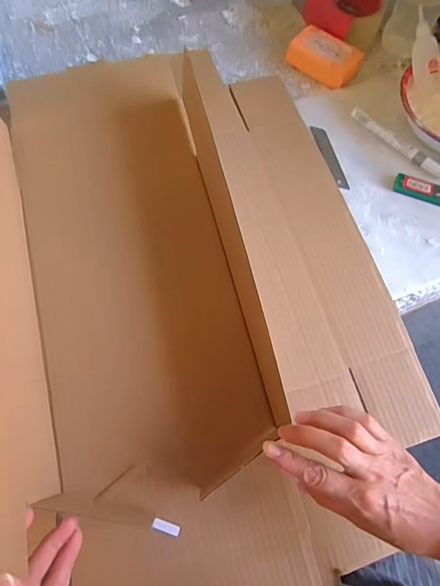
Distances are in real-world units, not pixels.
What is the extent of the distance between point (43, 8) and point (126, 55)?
0.565 feet

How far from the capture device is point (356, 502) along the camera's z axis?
30.0 centimetres

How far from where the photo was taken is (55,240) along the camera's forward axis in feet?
1.469

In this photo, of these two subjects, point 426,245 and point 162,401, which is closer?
point 162,401

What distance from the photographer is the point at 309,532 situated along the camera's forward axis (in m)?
0.372

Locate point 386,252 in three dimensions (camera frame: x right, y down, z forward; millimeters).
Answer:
(196, -48, 480)

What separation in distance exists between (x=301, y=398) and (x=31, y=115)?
0.464m

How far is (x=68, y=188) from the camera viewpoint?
0.477m

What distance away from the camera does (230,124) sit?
53.9cm

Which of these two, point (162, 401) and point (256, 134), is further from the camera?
point (256, 134)

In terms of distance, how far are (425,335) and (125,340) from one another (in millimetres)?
1127

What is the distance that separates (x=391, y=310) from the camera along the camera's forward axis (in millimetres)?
448

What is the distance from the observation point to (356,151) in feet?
1.760

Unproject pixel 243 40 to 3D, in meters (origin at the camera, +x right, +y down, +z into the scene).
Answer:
(0.036, -0.389, 0.629)

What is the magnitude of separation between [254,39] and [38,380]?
581 mm

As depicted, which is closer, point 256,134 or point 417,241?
point 417,241

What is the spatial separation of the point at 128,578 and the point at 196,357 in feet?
0.655

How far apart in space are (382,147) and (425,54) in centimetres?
12.6

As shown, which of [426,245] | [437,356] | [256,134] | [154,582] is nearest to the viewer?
[154,582]

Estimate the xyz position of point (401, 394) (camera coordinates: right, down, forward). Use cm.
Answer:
(18.7, 10.5, 42.2)

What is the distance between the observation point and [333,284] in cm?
45.6

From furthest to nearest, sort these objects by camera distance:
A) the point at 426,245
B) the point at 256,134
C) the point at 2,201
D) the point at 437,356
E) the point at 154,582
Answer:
the point at 437,356 → the point at 256,134 → the point at 426,245 → the point at 2,201 → the point at 154,582

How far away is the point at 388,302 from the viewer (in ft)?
1.478
